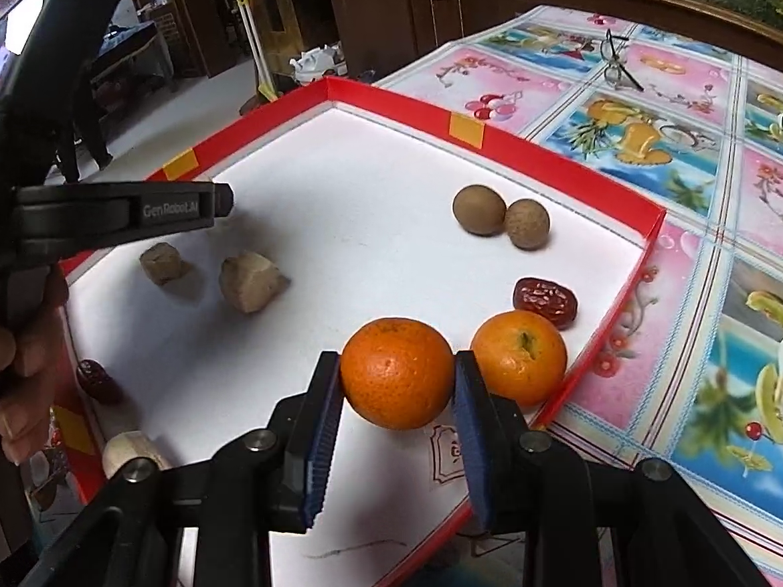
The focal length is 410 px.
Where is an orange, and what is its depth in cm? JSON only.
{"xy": [397, 367], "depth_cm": 10.1}
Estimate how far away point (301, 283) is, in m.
0.185
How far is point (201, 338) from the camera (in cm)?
17.0
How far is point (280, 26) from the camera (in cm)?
180.3
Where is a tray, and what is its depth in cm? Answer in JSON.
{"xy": [344, 177], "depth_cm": 23.7}
